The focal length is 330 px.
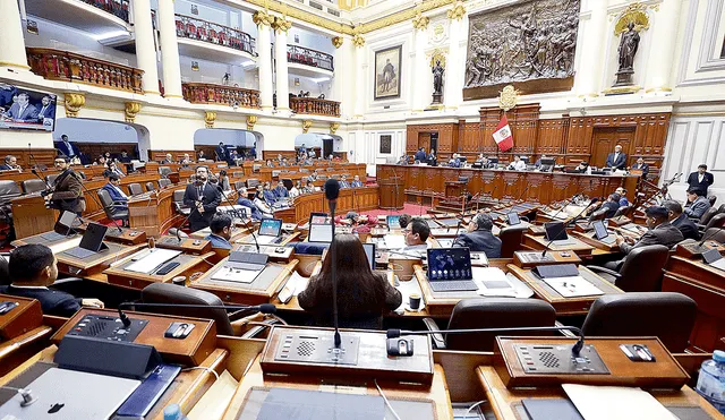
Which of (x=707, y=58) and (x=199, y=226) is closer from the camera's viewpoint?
(x=199, y=226)

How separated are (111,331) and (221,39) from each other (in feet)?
48.8

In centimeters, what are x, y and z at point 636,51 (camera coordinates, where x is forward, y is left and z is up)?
(924, -773, 448)

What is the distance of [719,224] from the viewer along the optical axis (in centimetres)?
473

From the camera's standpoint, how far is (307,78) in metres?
19.1

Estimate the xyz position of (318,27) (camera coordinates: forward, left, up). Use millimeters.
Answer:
(15250, 2034, 8507)

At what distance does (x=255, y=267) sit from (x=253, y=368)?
5.05 ft

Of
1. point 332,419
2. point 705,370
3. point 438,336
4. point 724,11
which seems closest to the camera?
point 332,419

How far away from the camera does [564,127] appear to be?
10602 mm

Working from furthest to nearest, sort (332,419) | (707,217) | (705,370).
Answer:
1. (707,217)
2. (705,370)
3. (332,419)

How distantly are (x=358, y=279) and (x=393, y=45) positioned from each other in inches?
620

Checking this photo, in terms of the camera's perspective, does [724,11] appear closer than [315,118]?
Yes

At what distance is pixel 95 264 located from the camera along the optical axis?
2711mm

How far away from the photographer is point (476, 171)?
32.6ft

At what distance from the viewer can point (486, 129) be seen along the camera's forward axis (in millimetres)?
12375

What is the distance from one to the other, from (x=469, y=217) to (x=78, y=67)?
1047cm

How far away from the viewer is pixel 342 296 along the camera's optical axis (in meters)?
1.77

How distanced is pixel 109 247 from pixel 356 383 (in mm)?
3059

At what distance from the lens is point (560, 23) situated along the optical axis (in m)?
10.5

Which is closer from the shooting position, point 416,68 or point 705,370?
point 705,370

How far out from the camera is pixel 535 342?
1.23 meters

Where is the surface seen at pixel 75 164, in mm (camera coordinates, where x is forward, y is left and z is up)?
(7918, 6954, 1097)

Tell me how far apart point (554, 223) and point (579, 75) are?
9.25 m
